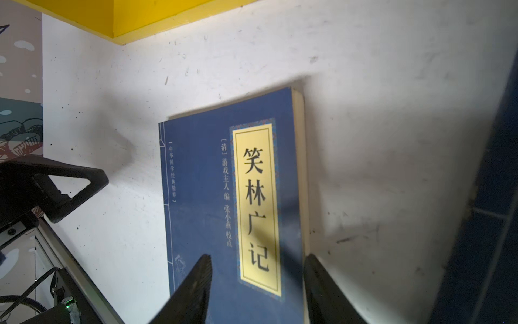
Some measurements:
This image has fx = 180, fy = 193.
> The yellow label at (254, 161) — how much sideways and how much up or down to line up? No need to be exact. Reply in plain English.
1 millimetre to the left and 38 millimetres up in the gripper's frame.
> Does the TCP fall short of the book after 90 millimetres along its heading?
No
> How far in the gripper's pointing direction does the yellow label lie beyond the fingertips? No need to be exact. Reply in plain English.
34 millimetres in the pointing direction.
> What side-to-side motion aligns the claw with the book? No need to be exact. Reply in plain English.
My estimate is 14 millimetres to the left.
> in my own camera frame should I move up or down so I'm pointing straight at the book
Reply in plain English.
Should be up.
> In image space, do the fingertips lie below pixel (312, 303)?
No.
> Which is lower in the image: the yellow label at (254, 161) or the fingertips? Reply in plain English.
The fingertips are lower in the image.
